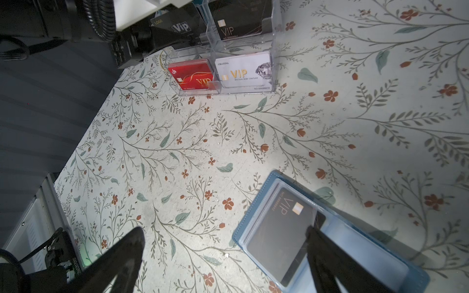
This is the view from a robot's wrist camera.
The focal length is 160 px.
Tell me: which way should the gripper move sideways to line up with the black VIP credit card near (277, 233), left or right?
right
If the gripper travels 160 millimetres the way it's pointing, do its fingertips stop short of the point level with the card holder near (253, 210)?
no
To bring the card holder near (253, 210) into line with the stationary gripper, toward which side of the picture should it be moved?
left
